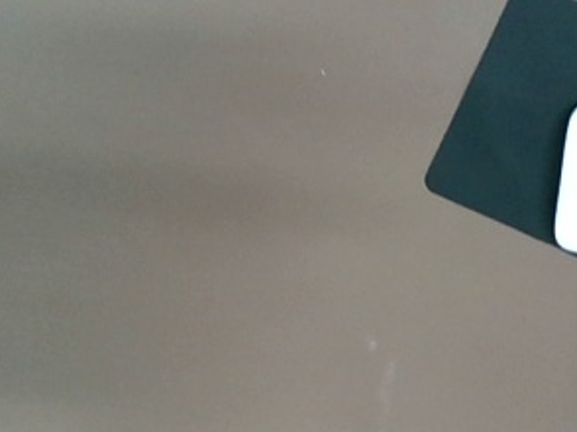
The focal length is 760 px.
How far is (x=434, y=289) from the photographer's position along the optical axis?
57.1 centimetres

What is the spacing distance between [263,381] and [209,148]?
19.5 cm

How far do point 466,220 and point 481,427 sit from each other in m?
0.18

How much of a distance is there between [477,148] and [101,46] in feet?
0.90

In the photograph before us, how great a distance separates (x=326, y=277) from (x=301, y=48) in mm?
172

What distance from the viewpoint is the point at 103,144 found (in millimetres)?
582

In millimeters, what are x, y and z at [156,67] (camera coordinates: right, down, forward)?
(-91, -104, 556)

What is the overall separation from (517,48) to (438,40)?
0.177 feet

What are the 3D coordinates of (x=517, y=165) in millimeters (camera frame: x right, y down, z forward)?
(164, -36, 530)

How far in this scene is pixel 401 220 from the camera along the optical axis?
0.56m

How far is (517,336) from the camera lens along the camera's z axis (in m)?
0.57

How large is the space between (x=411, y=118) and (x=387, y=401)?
0.23m

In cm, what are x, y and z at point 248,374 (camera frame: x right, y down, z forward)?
(-3.1, 12.7, 62.3)

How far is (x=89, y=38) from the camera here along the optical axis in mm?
558

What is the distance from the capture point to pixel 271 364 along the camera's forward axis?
61.6 centimetres

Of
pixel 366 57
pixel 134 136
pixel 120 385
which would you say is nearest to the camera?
pixel 366 57

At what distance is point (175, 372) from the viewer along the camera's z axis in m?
0.63

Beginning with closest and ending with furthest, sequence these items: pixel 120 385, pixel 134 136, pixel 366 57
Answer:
pixel 366 57, pixel 134 136, pixel 120 385

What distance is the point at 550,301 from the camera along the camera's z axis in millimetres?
558

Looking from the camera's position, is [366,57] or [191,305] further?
[191,305]

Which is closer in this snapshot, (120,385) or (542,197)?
(542,197)

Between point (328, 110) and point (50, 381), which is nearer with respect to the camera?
point (328, 110)

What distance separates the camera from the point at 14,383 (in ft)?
2.18
